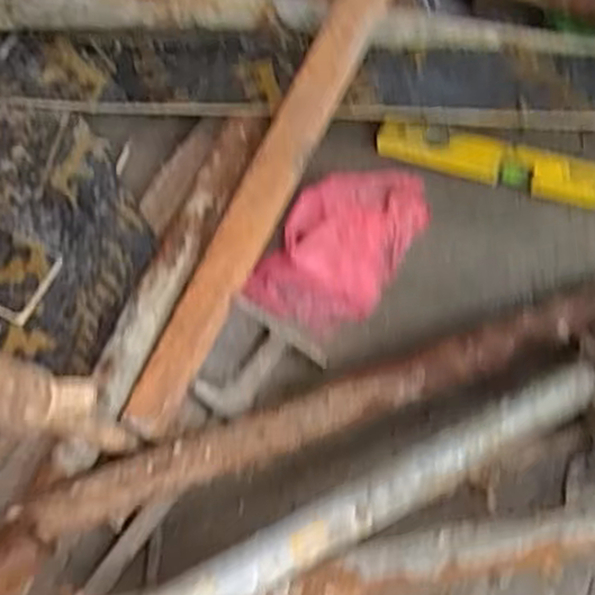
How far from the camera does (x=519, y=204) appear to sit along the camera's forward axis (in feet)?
3.335

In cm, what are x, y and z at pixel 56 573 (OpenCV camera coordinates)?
(-26.3, 30.6, 92.5)

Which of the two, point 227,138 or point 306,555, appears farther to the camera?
point 227,138

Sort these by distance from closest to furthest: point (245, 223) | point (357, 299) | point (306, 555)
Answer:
point (306, 555) < point (245, 223) < point (357, 299)

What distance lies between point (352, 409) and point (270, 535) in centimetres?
16.1

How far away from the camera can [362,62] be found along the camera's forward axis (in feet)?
3.151

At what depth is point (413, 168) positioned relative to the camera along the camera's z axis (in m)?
1.053

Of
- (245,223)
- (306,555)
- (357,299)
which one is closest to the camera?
(306,555)

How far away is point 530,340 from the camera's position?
884 mm

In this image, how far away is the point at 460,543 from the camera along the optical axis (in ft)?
2.494

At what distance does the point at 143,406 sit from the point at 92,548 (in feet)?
0.617

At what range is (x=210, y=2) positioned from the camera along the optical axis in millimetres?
996

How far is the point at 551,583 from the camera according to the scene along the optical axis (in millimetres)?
879

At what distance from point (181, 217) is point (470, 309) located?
1.240 feet

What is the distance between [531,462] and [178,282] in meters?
0.453

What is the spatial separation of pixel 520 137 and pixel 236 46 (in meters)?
0.393

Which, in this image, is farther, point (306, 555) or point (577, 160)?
point (577, 160)

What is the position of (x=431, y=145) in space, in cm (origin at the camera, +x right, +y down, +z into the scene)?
(18.4, -20.7, 105.0)

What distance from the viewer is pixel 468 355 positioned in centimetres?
85.3

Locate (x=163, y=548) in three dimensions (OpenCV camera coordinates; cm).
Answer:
(-14.9, 28.6, 93.5)

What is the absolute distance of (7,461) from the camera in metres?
1.050

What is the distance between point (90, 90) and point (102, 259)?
0.797ft
